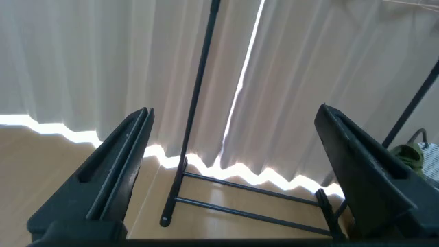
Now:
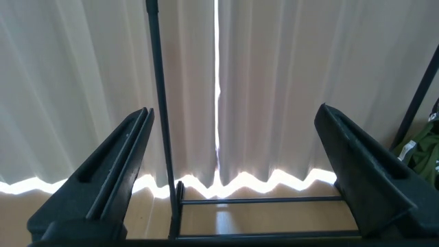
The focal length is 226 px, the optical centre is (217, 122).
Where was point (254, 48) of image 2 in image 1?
[277, 59]
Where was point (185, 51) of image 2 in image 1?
[222, 48]
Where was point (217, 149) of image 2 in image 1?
[224, 136]
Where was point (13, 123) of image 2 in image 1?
[63, 71]
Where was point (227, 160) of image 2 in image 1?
[230, 149]
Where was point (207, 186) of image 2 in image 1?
[207, 166]
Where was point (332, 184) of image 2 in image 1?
[312, 192]
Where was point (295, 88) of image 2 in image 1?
[302, 101]
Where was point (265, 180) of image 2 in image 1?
[257, 174]
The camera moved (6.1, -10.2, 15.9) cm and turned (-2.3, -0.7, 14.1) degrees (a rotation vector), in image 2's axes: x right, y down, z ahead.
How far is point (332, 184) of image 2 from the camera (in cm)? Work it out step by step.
Match in image 1: (312, 192)
Lens distortion: small
Without the rotation = (312, 192) rotated by (2.3, 0.7, -14.1) degrees = (327, 157)
Disparity in y = 157 - 184 = -27 px
Pixels from centre = 157 - 122 = 35 px
Depth = (focal length × move down - pixels from centre × move ahead) / disparity = (226 × (-10.2) - 35 × 15.9) / (-27) = (-2305.2 - 556.5) / (-27) = -2861.7 / (-27) = 106.0 cm
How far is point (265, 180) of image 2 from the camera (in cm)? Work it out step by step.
Match in image 1: (257, 174)
Lens distortion: small
Without the rotation = (257, 174) rotated by (2.3, 0.7, -14.1) degrees = (270, 153)
Disparity in y = 153 - 180 = -27 px
Pixels from centre = 153 - 122 = 31 px
Depth = (focal length × move down - pixels from centre × move ahead) / disparity = (226 × (-10.2) - 31 × 15.9) / (-27) = (-2305.2 - 492.9) / (-27) = -2798.1 / (-27) = 103.6 cm
